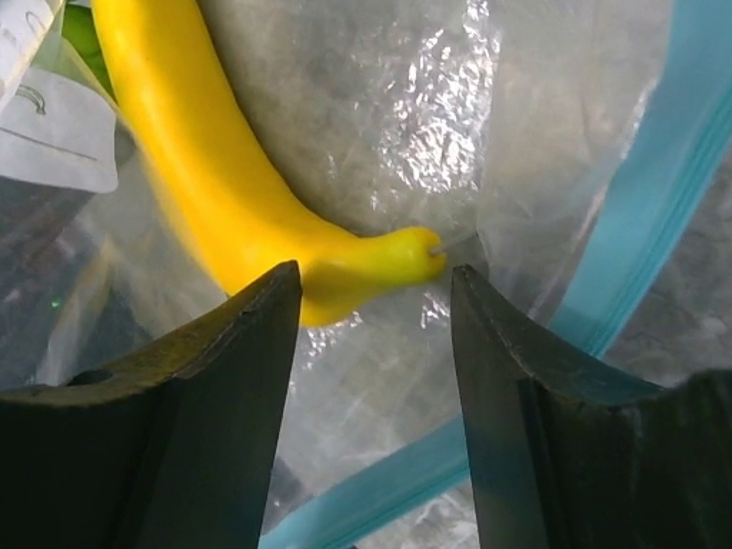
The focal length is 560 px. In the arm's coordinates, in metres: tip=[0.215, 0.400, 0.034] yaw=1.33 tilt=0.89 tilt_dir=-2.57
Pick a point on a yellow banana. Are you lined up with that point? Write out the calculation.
Yellow banana: pixel (233, 210)
Where the gripper would land, going straight down: (377, 274)
Offset right in the picture ≈ -0.046 m
Offset up in the picture ≈ 0.011 m
Picture right, in the arm's axes = (cos(yaw), sin(yaw)) = (cos(1.33), sin(1.33)) = (0.238, 0.971)
Picture up, in the arm's axes = (-sin(yaw), cos(yaw)) = (-0.971, 0.238)
Move = offset right * picture right + offset up * picture up = -0.046 * (0.238, 0.971) + 0.011 * (-0.971, 0.238) = (-0.022, -0.042) m
Target = tip + move = (0.215, 0.400) + (-0.022, -0.042) = (0.193, 0.358) m
Length of the move = sqrt((-0.022)^2 + (-0.042)^2) = 0.047 m
Lined up (within 0.02 m)? 0.047 >= 0.02, so no
